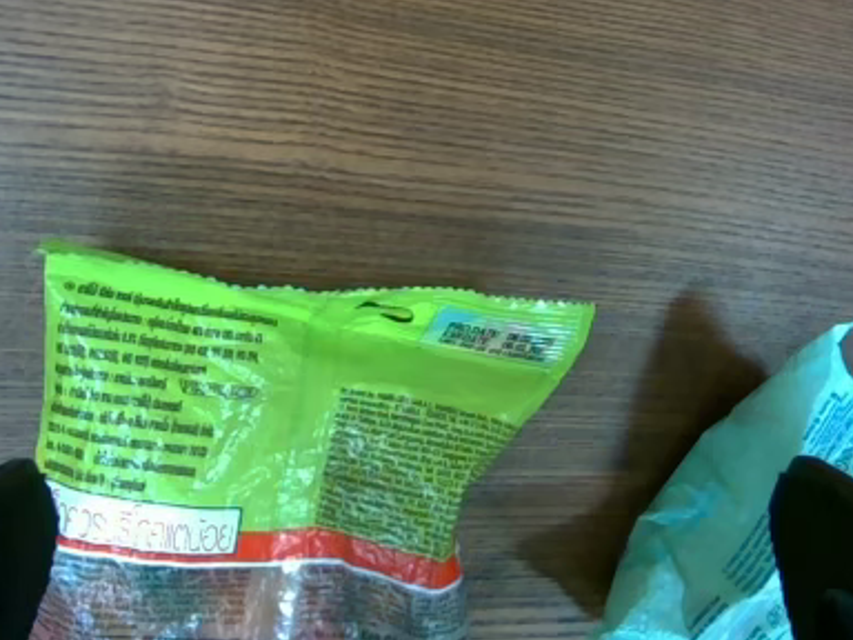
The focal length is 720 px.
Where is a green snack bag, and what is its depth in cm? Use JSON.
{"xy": [278, 421], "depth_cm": 18.0}
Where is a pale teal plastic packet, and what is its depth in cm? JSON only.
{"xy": [698, 578], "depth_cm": 21.5}
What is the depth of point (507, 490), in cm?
23.1
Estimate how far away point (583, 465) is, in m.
0.237
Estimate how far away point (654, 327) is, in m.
0.240
